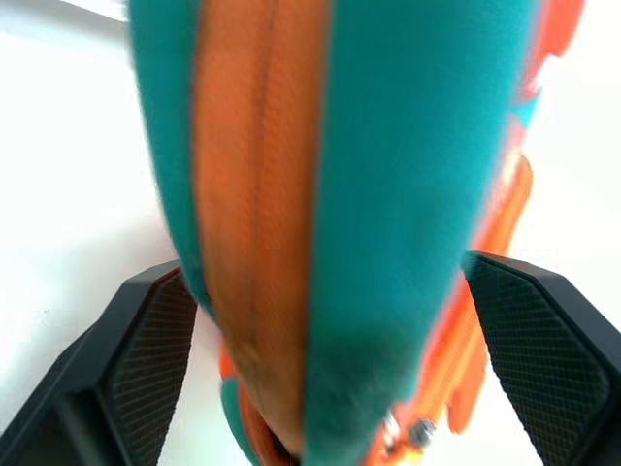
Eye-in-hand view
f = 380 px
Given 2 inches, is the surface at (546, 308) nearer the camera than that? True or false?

False

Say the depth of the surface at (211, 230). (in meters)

About 0.064 meters

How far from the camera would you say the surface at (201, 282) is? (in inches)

About 2.8 inches

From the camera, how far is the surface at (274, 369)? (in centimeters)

About 7.0 centimeters

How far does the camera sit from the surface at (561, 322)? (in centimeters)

About 6.6 centimeters

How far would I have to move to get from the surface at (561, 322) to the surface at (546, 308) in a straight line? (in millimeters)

About 4 millimeters

